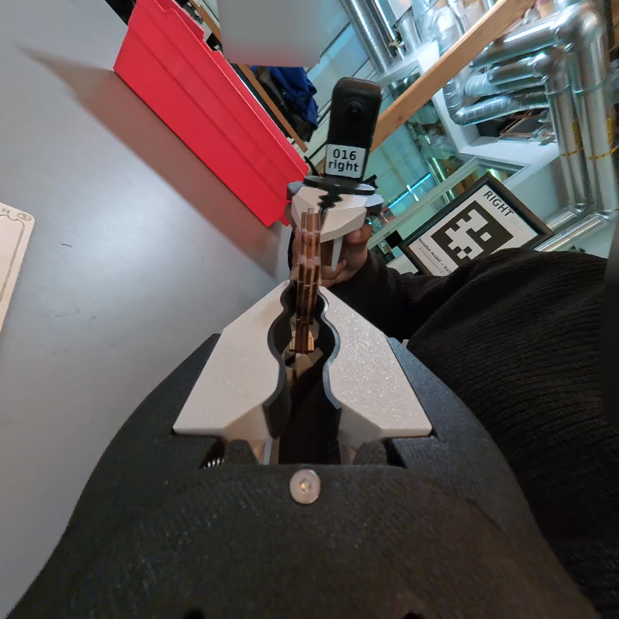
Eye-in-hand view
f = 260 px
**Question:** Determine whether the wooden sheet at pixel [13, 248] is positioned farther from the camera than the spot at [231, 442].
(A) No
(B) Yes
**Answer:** B

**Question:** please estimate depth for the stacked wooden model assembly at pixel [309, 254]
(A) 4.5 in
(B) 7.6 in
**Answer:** A

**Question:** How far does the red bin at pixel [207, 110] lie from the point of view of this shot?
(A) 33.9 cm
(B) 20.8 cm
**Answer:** A

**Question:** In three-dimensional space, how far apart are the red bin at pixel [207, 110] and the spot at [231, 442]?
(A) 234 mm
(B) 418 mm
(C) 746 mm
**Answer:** B

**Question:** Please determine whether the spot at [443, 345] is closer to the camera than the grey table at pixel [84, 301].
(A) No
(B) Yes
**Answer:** A

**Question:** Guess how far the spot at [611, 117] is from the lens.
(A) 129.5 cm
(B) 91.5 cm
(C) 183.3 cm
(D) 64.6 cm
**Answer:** C

